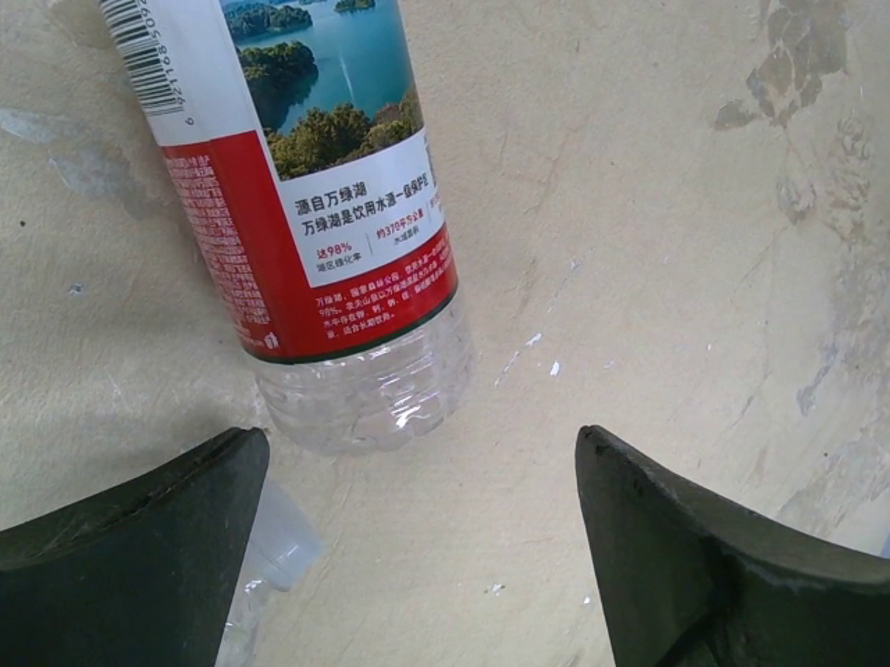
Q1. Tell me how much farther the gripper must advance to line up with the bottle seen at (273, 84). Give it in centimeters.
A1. 3.1 cm

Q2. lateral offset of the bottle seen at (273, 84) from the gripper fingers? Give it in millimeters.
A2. left by 26 mm

